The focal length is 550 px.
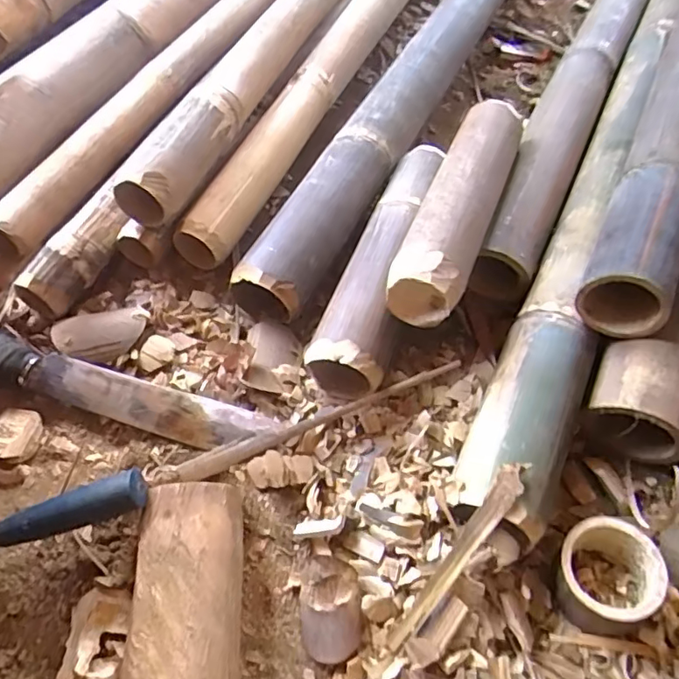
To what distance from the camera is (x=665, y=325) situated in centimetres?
40.9

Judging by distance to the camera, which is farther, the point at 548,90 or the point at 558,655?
the point at 548,90

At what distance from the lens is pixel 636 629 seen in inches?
14.15

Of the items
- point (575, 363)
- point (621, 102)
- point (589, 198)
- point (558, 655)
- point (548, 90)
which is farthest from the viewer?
point (548, 90)

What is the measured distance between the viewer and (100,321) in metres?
0.475

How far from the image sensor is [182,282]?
1.707 feet

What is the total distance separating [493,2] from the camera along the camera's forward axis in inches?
30.46

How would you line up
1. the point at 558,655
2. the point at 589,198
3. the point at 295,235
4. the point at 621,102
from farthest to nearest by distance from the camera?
the point at 621,102, the point at 589,198, the point at 295,235, the point at 558,655

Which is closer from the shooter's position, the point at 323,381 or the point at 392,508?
the point at 392,508

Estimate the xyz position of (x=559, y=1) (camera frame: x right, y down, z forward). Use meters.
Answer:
(0.364, -0.559, 0.907)

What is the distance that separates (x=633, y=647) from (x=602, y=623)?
0.022 metres

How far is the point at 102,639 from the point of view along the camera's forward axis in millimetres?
357

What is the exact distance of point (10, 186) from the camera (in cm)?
51.9

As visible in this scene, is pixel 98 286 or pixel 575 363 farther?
pixel 98 286

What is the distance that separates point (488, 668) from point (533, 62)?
77.4cm

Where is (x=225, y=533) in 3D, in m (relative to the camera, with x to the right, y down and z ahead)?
(-0.076, 0.129, 0.367)

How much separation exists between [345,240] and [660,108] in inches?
13.16

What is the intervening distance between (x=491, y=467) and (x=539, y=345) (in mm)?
113

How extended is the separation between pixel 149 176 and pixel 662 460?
1.542 ft

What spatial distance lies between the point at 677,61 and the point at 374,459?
53.1 cm

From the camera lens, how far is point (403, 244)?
1.450 feet

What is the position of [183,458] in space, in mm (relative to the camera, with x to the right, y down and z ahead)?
(-122, 93, 429)

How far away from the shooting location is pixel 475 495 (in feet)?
1.176
